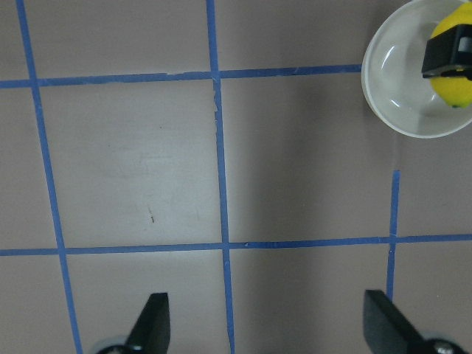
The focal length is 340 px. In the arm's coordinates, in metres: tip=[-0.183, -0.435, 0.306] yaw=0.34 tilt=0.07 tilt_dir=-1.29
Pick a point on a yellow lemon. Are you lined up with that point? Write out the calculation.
Yellow lemon: pixel (454, 90)
Going straight down, the gripper lands at: (249, 178)
Offset right in the image ~ 0.195 m
Offset up in the image ~ 0.105 m
Image right, in the arm's axes = (cos(yaw), sin(yaw)) = (cos(0.34), sin(0.34)) = (0.943, 0.333)
Image up, in the arm's axes = (-sin(yaw), cos(yaw)) = (-0.333, 0.943)
Move = offset right * image right + offset up * image up = 0.195 * (0.943, 0.333) + 0.105 * (-0.333, 0.943) = (0.149, 0.164) m
New position = tip + move = (-0.183, -0.435) + (0.149, 0.164) = (-0.034, -0.271) m
Distance to move = sqrt(0.149**2 + 0.164**2) = 0.222 m
Lined up (within 0.02 m)? 0.222 >= 0.02, so no
